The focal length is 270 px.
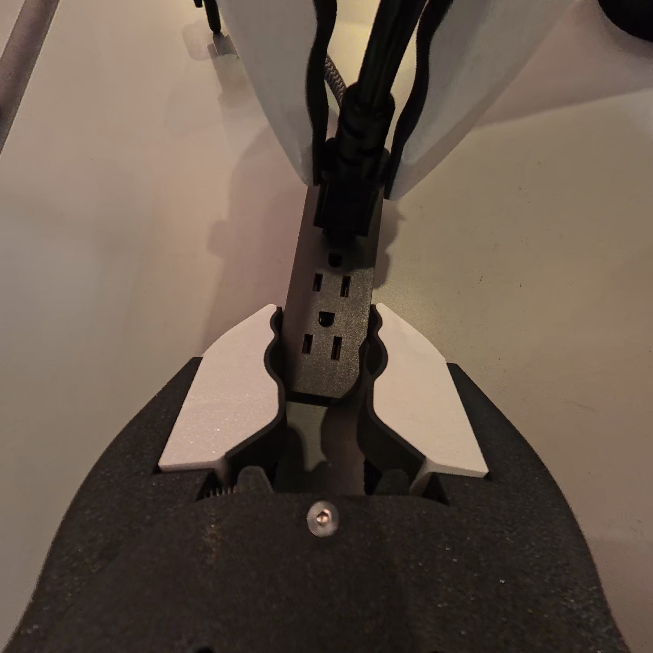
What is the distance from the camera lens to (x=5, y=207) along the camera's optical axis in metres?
0.16

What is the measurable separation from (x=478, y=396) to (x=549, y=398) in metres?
0.09

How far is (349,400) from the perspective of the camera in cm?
13.8

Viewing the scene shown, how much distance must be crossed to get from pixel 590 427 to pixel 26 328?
0.959 ft

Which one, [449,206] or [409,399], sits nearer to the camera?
[409,399]

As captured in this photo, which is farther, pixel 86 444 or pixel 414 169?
pixel 86 444

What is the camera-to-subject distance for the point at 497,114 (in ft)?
0.58

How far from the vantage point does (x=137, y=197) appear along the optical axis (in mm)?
161

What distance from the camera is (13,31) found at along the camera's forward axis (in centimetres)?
18.6

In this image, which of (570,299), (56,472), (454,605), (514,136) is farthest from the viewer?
(514,136)

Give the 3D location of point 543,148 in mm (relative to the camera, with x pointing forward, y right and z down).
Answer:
(171, 136, -111)

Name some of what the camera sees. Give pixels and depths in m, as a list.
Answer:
- dark grey power strip (327, 339): 0.121 m
- black plug (344, 208): 0.107 m
- pale table (106, 247): 0.153 m

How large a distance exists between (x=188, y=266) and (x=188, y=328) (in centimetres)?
3.5

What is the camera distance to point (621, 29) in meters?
0.19

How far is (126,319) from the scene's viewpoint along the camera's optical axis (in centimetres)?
14.5

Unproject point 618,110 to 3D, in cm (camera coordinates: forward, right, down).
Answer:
(17.8, 19.0, -14.0)

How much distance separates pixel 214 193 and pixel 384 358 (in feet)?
0.47

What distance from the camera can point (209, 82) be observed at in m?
0.18
